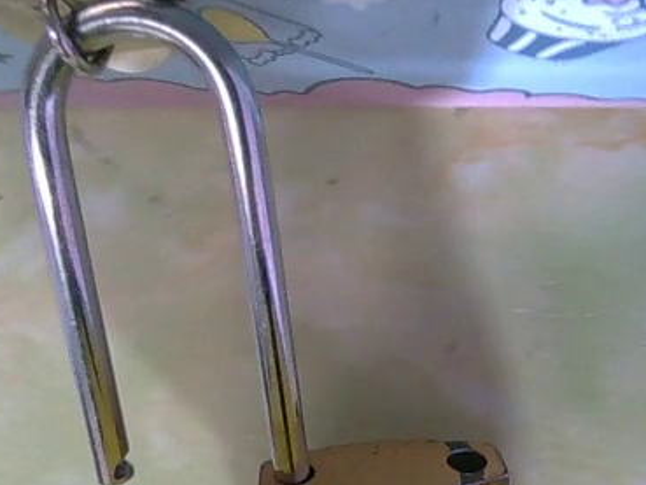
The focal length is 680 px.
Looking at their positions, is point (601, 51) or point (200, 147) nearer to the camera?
point (601, 51)

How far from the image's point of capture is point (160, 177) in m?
0.115

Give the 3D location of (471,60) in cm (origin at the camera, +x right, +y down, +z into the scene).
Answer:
(1.9, -2.4, 8.9)

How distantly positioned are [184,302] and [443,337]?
0.042 metres

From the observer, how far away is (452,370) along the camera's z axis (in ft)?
0.319

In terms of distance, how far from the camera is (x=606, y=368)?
0.091 meters

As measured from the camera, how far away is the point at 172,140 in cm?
11.5

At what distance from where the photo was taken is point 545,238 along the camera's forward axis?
96mm

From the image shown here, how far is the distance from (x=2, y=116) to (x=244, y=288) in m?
0.055

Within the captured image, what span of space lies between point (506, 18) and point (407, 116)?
28mm

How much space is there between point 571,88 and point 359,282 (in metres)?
0.041

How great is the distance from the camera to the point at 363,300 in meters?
0.102

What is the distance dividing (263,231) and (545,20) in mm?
41

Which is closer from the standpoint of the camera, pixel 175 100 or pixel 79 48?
pixel 79 48

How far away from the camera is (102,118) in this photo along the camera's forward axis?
4.69 inches

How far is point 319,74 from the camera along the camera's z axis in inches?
3.87

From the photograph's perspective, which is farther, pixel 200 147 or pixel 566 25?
pixel 200 147

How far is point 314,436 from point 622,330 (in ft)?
0.156

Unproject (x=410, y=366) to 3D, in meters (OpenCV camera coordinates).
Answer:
(0.013, 0.018, 0.099)

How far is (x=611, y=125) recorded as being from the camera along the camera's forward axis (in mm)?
95

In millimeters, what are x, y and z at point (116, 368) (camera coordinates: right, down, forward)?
(-34, 21, 113)
